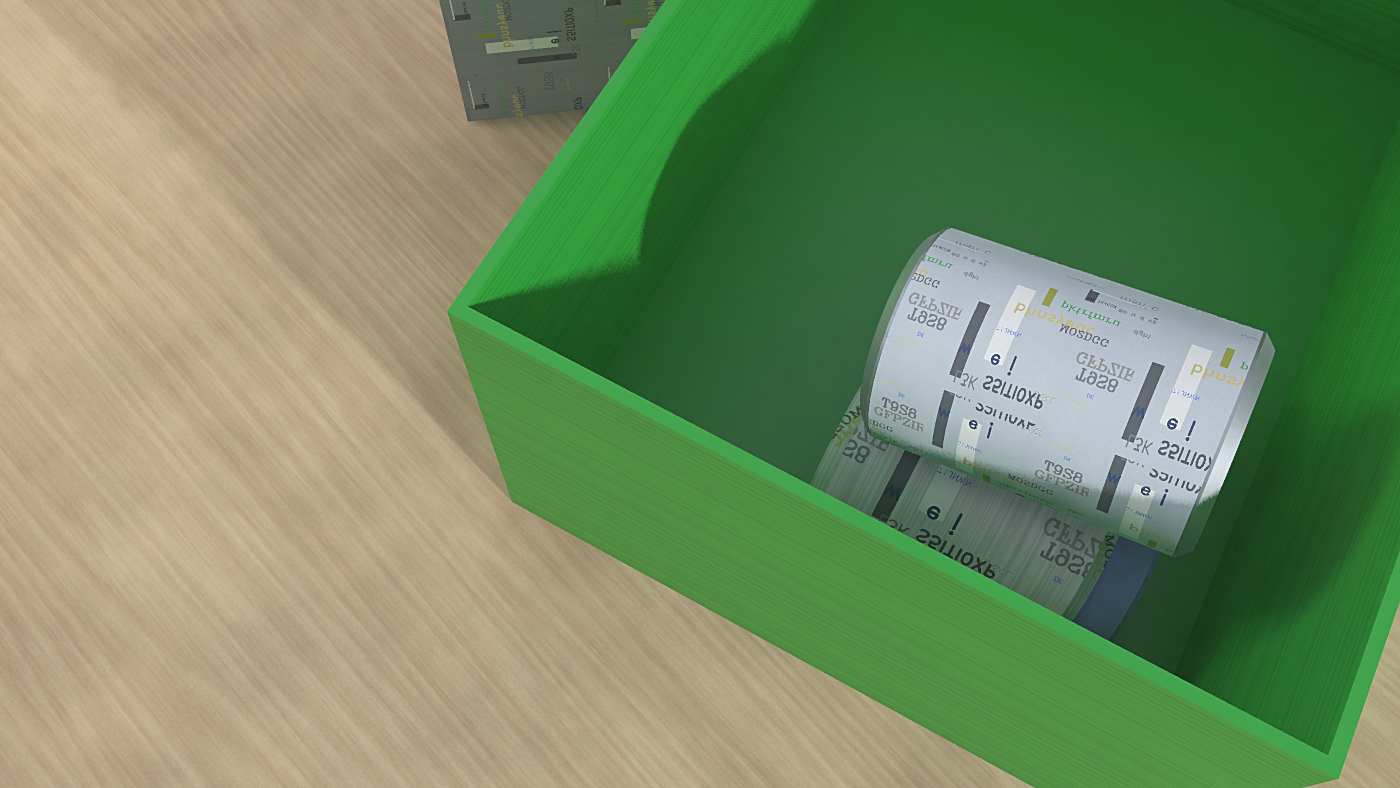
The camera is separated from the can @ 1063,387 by 38.6 centimetres.
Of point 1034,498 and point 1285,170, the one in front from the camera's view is point 1034,498.
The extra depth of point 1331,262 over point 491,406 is 14.7 centimetres.
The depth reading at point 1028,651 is 36.2 centimetres.
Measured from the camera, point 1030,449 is 39.5 centimetres away.
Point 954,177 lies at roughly 58.5 centimetres from the camera.
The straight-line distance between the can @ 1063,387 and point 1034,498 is 4.4 centimetres.
